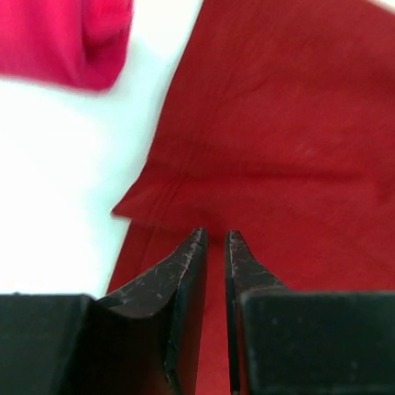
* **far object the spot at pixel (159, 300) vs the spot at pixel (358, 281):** the spot at pixel (358, 281)
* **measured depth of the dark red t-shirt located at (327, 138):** 168 millimeters
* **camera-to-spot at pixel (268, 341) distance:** 32 millimeters
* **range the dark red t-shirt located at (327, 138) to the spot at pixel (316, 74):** 30 millimeters
